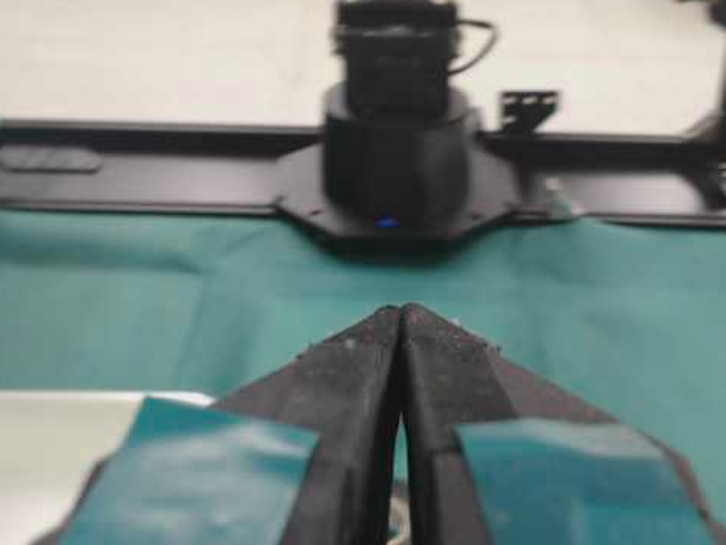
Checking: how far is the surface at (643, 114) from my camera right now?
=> 111.9 inches
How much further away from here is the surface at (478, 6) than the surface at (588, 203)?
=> 113.7 inches
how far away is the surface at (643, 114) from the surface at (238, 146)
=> 84.4 inches
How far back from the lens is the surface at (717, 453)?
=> 22.7 inches
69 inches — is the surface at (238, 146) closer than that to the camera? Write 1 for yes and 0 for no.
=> 1
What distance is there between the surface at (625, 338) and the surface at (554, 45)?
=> 112.0 inches
